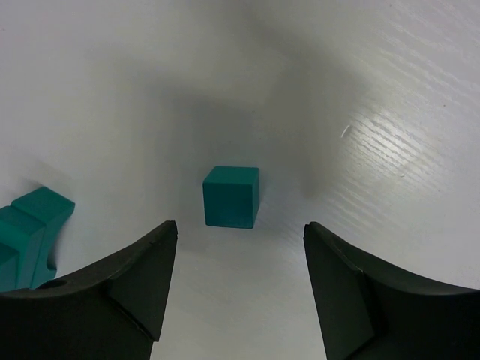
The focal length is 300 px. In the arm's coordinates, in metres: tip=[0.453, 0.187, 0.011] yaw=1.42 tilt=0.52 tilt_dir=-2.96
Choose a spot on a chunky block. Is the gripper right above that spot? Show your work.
Chunky block: pixel (20, 232)
Spot straight below the gripper: (240, 225)
Offset right in the image ≈ -0.125 m
Offset up in the image ≈ -0.011 m
Image right, in the arm's axes = (cos(yaw), sin(yaw)) = (cos(1.42), sin(1.42)) = (0.150, 0.989)
Image up, in the arm's axes = (-sin(yaw), cos(yaw)) = (-0.989, 0.150)
Move = offset right × image right + offset up × image up = -0.125 × (0.150, 0.989) + (-0.011) × (-0.989, 0.150) = (-0.008, -0.125) m
Target = tip + move = (0.453, 0.187) + (-0.008, -0.125) = (0.445, 0.062) m
Distance to move = √((-0.008)² + (-0.125)²) = 0.125 m
Lined up (within 0.02 m)? 0.125 ≥ 0.02, so no
